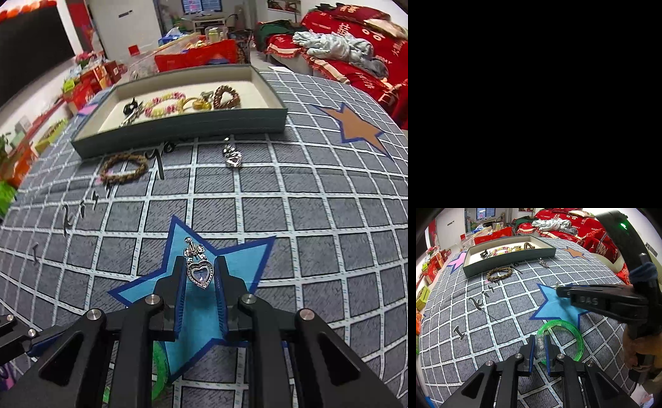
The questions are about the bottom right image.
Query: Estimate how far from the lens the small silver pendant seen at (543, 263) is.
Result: approx. 9.7 inches
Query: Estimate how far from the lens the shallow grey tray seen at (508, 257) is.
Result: approx. 8.3 inches
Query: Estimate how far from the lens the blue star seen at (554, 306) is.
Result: approx. 6.8 inches
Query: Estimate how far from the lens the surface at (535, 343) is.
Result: approx. 5.0 inches
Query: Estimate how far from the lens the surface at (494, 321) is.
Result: approx. 5.5 inches
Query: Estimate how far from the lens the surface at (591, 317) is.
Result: approx. 6.8 inches
